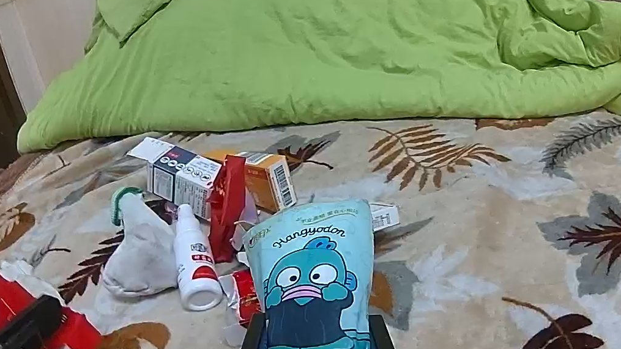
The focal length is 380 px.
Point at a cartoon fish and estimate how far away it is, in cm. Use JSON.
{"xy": [308, 286], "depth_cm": 11.0}
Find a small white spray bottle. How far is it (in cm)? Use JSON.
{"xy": [199, 289], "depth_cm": 24.2}
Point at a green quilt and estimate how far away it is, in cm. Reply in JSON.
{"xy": [383, 2], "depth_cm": 50.8}
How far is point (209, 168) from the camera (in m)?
0.33
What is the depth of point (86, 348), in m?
0.15
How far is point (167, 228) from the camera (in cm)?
28.4
